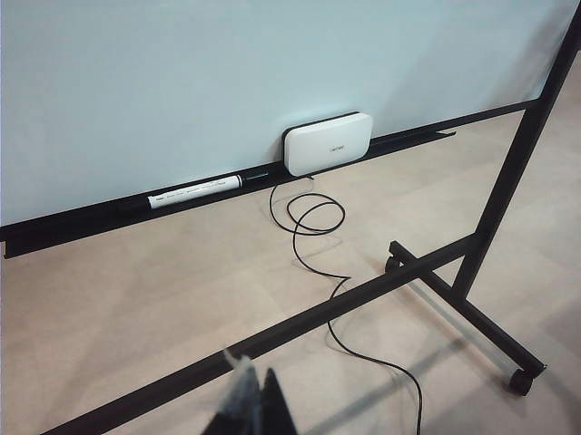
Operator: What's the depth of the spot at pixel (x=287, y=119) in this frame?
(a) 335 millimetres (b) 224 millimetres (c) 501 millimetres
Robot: c
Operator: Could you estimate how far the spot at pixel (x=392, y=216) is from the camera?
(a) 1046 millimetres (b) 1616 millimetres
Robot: b
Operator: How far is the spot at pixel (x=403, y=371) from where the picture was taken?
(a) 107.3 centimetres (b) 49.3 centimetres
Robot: a
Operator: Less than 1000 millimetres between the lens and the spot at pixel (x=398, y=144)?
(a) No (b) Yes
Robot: b
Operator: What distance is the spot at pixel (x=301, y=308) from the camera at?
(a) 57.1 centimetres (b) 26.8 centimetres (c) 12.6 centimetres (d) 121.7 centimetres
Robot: d
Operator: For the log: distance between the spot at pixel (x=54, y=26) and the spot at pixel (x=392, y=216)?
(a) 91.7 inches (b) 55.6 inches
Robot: b
